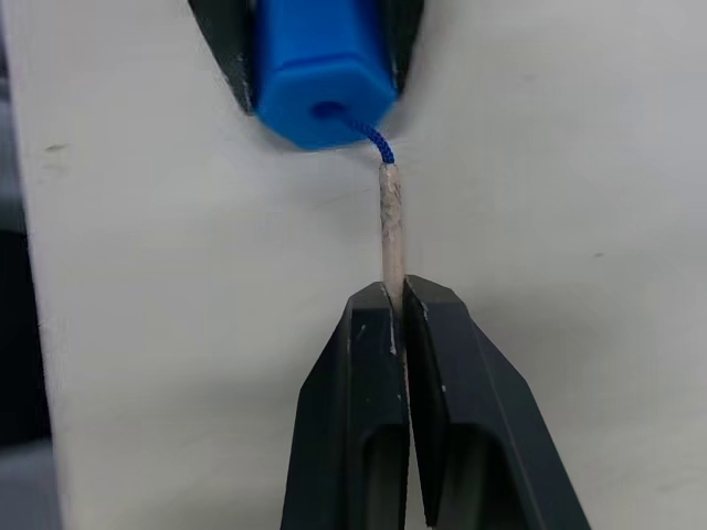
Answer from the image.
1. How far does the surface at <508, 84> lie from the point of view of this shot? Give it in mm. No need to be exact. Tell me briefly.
Roughly 114 millimeters from the viewpoint.
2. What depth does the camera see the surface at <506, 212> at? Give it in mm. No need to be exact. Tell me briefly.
106 millimeters from the camera.
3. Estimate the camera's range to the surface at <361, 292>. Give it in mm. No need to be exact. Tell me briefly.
Somewhere near 90 millimeters.
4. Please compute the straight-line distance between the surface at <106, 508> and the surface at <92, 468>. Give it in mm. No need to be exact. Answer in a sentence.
My estimate is 9 millimeters.
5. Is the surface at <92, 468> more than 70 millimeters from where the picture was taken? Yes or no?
Yes
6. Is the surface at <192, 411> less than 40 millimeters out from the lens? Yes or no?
No
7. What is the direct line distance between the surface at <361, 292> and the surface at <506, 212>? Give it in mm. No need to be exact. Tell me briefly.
Best guess: 43 millimeters.
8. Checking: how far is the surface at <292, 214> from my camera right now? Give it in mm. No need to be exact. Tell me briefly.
Roughly 106 millimeters.
